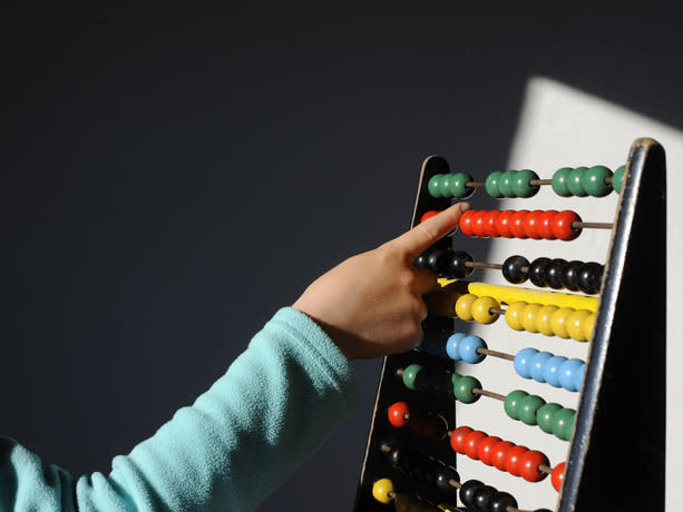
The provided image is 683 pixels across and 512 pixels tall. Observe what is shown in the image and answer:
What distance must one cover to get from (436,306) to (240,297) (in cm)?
101

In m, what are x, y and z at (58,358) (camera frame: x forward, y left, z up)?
(1.68, 0.62, -0.23)

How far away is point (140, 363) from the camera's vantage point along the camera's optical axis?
175 cm

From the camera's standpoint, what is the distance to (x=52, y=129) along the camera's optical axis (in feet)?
5.38

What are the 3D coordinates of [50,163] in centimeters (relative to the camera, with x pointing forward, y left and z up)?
(164, 62, 20)

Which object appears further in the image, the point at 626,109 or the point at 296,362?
the point at 626,109

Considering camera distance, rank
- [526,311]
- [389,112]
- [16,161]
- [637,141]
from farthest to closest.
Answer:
[389,112], [16,161], [526,311], [637,141]

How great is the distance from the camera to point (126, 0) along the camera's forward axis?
1.68 meters

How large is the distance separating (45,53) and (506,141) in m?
1.10

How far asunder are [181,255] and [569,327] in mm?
1219

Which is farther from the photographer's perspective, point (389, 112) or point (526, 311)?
point (389, 112)

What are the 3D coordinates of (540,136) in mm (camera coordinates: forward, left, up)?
(1915, -497, 298)

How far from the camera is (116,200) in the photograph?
1700mm

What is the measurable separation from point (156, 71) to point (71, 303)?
55 cm

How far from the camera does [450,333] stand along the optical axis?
35.9 inches

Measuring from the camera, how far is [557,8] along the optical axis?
6.20 ft

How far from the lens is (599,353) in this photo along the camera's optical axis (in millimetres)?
593

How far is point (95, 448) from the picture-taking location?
172 centimetres

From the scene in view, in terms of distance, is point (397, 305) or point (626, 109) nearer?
point (397, 305)

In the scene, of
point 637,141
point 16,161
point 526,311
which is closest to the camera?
point 637,141

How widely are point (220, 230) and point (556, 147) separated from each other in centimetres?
85

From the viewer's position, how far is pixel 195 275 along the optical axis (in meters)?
1.79

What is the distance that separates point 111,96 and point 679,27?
132 centimetres
